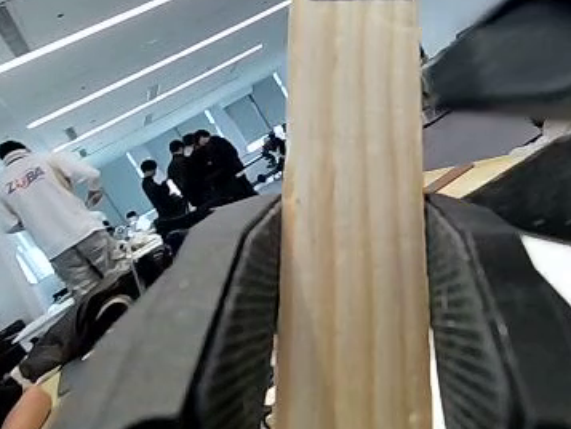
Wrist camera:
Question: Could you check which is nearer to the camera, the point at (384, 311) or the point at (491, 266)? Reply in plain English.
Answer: Of the point at (384, 311) and the point at (491, 266), nearest the camera position is the point at (491, 266).

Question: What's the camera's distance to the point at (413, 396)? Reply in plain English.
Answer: Along the camera's viewing axis, the point at (413, 396) is 8.5 cm out.

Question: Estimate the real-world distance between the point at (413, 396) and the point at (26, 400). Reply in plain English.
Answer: The distance separating the point at (413, 396) and the point at (26, 400) is roughly 140.3 cm.

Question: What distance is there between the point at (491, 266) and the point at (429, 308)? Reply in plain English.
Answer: The point at (429, 308) lies at a distance from the point at (491, 266) of about 2.3 cm.

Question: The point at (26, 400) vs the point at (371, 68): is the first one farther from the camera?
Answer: yes

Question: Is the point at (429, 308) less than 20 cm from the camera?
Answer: yes

